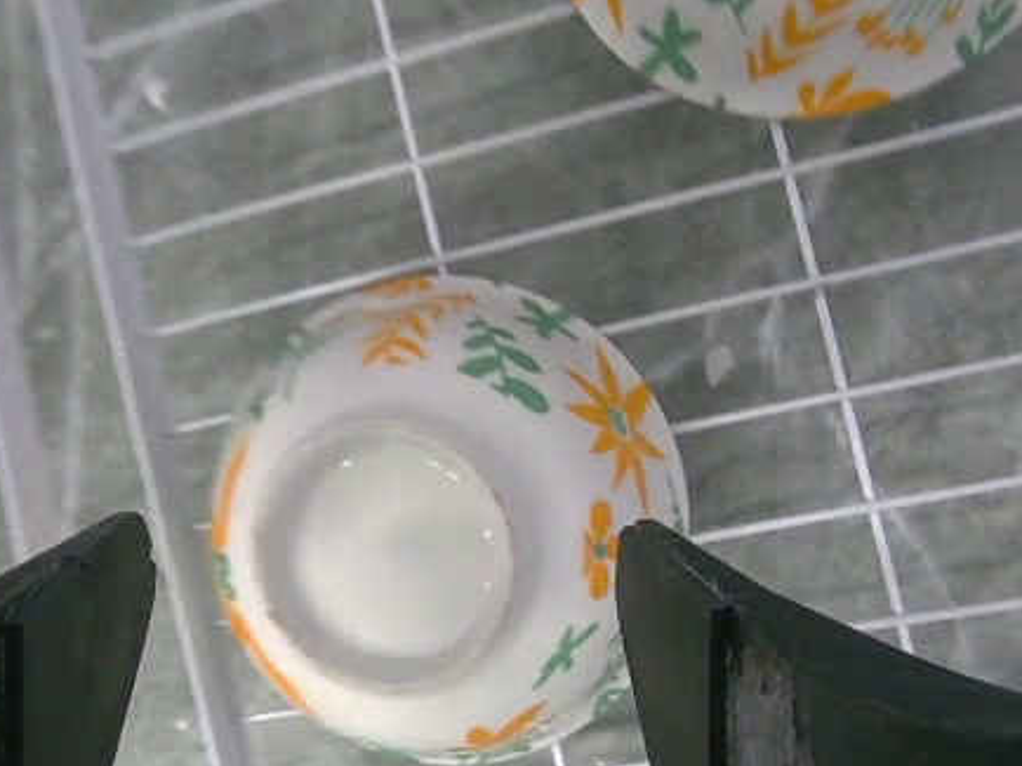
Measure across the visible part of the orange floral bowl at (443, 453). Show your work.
Real size ≈ 10.6 cm
Opposite edges: (366, 742), (525, 291)
Size in the image = √((525 - 366)² + (742 - 291)²) = 478 px
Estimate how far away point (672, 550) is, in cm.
12.3
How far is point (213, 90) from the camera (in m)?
0.293
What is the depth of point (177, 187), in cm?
29.6
